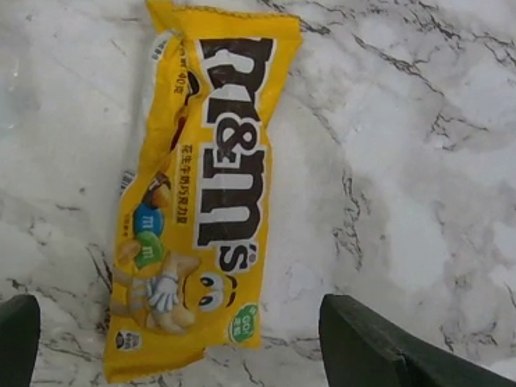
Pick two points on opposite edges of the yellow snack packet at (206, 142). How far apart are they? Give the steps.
Physical size ≈ 12.2 cm
Edge pixels: (177, 367), (224, 11)
Size in pixels = √((224 − 177)² + (367 − 11)²) = 359 px
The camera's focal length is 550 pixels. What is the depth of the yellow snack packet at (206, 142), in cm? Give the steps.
Depth = focal length × physical size ÷ size in pixels = 550 × 12.2 ÷ 359 = 18.7 cm
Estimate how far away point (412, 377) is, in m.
0.09
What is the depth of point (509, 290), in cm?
25.8
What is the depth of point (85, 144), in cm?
18.9
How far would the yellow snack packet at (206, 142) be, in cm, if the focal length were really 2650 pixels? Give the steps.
Depth = focal length × physical size ÷ size in pixels = 2650 × 12.2 ÷ 359 = 90.1 cm
